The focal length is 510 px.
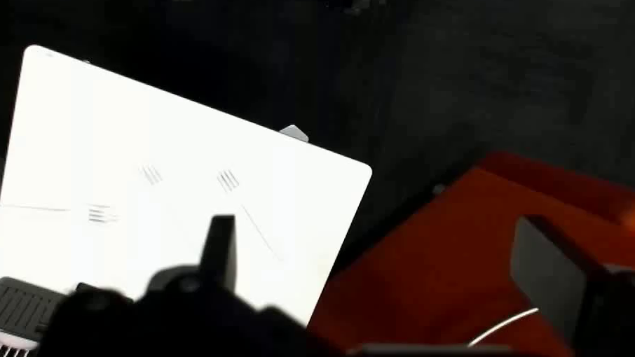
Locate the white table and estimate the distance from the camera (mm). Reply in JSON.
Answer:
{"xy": [63, 134], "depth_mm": 595}

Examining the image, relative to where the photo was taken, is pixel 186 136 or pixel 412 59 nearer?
pixel 186 136

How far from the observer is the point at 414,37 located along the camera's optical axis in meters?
1.586

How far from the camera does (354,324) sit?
1.201 m

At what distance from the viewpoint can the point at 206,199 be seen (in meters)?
0.662

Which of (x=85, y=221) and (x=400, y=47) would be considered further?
(x=400, y=47)

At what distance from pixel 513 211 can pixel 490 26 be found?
0.664 meters

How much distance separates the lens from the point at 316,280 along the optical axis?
735 mm

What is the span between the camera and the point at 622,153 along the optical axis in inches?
75.61

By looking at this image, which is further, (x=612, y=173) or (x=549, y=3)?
(x=612, y=173)

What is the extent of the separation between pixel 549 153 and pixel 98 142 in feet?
5.313

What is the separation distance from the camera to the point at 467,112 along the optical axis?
1.705m

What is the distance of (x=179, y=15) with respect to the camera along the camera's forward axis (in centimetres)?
135.6

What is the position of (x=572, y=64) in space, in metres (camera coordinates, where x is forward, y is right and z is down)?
(1.770, 0.836, -0.378)

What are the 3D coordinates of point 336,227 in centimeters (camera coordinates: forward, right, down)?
(72.5, 2.5, 6.8)

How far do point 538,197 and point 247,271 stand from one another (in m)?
0.869

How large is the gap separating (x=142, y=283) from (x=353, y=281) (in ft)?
2.534

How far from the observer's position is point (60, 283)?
63.7 centimetres
